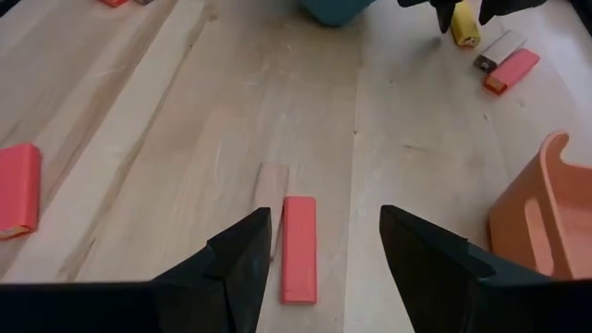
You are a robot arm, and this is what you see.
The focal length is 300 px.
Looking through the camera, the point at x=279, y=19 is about 37.9 centimetres away.
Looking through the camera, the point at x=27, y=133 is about 26.4 centimetres away.
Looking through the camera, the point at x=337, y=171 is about 26.5 centimetres away.
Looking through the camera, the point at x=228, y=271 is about 6.2 centimetres away.
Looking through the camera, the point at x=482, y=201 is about 25.8 centimetres away.
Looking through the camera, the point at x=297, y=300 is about 19.4 centimetres away.
